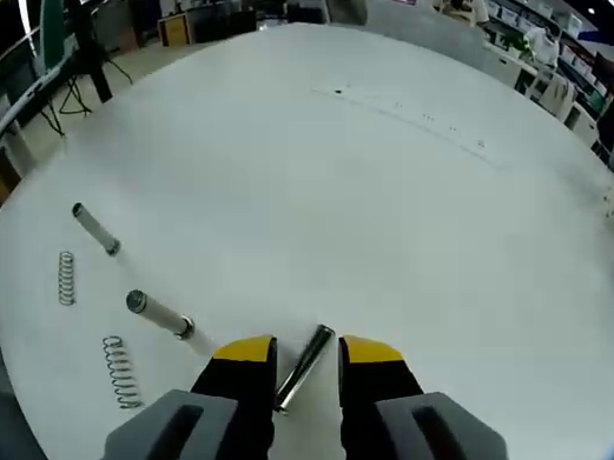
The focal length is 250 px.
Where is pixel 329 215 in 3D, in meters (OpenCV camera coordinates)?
(0.018, -0.011, 0.196)

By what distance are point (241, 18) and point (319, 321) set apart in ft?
18.243

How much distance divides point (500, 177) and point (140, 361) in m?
0.401

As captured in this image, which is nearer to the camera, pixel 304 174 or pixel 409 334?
pixel 409 334

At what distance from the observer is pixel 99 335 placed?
129mm

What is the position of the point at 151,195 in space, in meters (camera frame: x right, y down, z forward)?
(-0.151, -0.033, 0.208)

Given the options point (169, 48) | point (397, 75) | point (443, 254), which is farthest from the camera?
point (169, 48)

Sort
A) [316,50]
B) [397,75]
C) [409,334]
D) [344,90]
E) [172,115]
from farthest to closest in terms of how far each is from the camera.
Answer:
[316,50] > [397,75] > [344,90] > [172,115] > [409,334]

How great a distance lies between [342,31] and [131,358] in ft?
3.245

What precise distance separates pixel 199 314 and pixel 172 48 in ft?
19.381

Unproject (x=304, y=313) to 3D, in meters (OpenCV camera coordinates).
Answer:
(-0.001, 0.053, 0.152)

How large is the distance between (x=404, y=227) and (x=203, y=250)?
0.158 metres

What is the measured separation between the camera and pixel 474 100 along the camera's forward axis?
37.8 cm

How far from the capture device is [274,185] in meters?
0.214

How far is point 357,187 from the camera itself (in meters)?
0.215

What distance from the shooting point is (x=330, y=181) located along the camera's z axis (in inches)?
8.58

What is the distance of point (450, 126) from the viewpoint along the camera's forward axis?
29.4 centimetres

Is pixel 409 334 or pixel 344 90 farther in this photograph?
pixel 344 90

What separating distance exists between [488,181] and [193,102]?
41.6 centimetres

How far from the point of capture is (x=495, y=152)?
268 millimetres

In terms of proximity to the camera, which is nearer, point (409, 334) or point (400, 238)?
point (409, 334)

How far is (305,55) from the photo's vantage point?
448 millimetres

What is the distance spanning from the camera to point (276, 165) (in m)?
0.230
